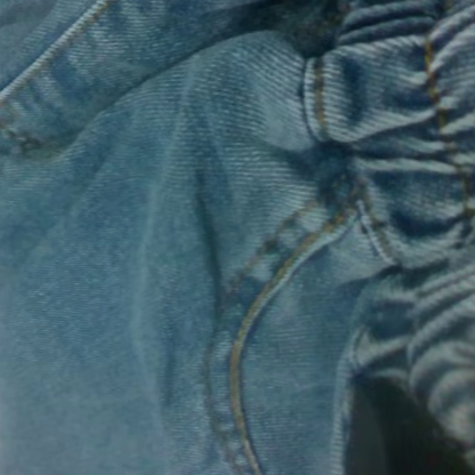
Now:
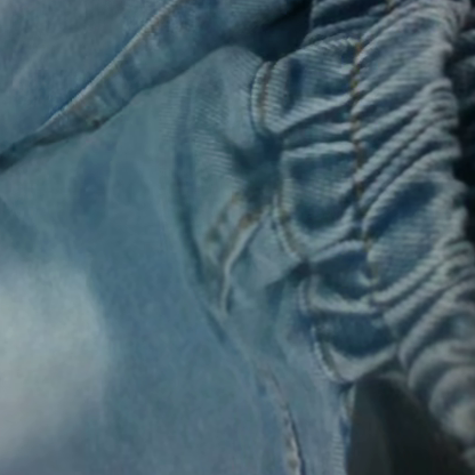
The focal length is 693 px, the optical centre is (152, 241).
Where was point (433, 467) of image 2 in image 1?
on the gripper
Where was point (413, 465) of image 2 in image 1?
on the gripper
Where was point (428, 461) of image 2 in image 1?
on the gripper
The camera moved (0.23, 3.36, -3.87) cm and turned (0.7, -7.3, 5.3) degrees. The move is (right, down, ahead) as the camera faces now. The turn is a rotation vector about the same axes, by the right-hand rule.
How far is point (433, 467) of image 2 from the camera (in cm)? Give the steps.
In image 1: it moves with the camera, so can't triangulate
Estimated depth ≈ 9.3 cm
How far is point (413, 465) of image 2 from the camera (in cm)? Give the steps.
In image 1: it moves with the camera, so can't triangulate
Estimated depth ≈ 9.4 cm
